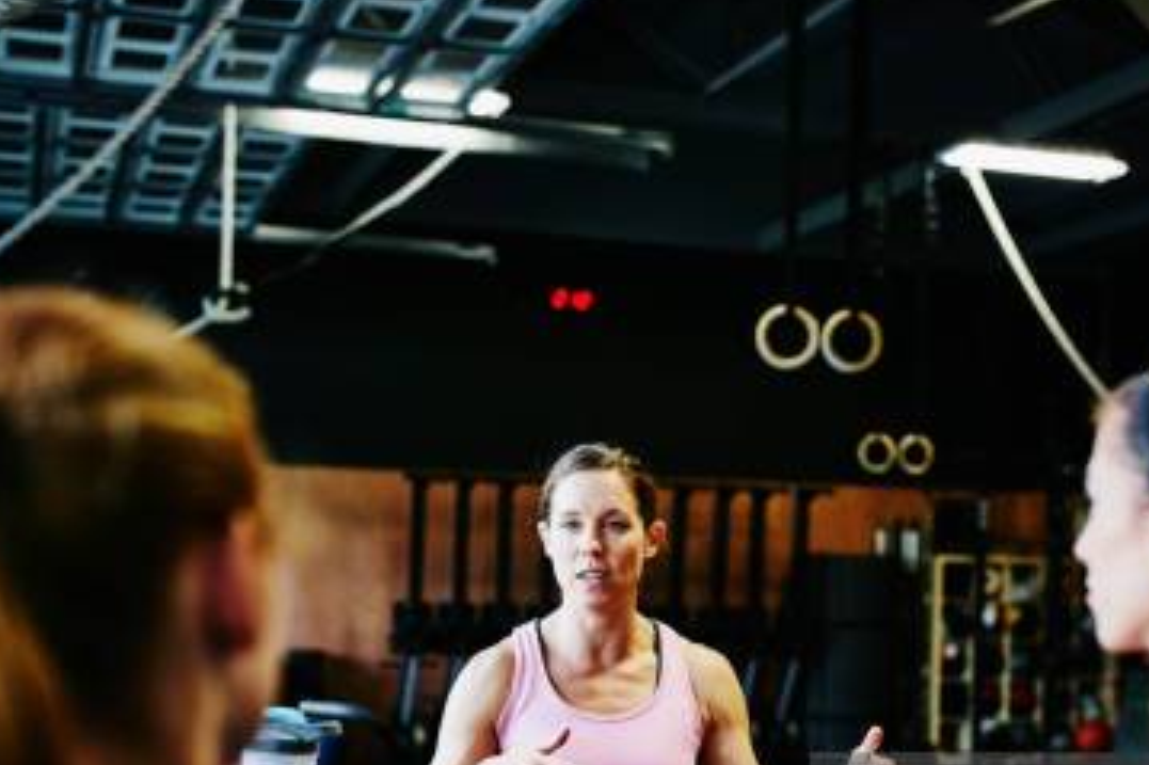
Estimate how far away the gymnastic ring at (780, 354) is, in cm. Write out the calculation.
Edge pixels: (786, 303), (786, 371)
Real size ≈ 21.9 cm
Size in the image = 371 - 303 = 68 px
Focal length ≈ 1720 px
Depth = focal length × real size / size in the image = 1720 × 21.9 / 68 = 553.9 cm
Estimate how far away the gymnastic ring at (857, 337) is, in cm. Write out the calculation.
Edge pixels: (851, 308), (851, 375)
Real size ≈ 20.9 cm
Size in the image = 375 - 308 = 67 px
Depth = focal length × real size / size in the image = 1720 × 20.9 / 67 = 536.5 cm
